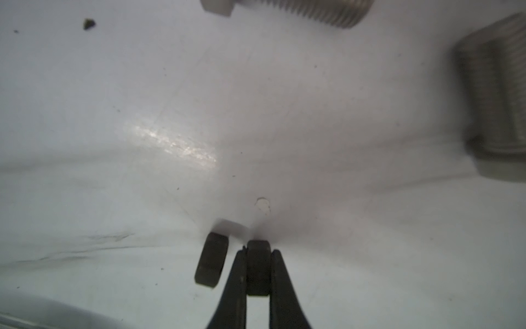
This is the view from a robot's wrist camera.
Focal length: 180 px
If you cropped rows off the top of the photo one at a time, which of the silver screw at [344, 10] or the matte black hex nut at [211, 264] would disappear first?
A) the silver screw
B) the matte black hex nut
A)
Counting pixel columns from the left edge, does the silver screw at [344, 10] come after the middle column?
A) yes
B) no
A)
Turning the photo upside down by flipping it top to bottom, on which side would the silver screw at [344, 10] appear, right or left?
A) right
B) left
A)
